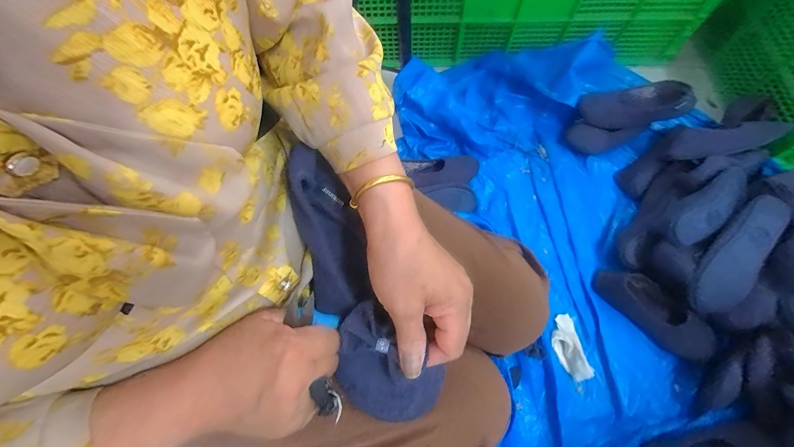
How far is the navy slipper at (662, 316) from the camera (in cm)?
72.6
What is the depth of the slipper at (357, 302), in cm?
28.5
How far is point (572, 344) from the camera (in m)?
0.701
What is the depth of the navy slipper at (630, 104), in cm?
86.3
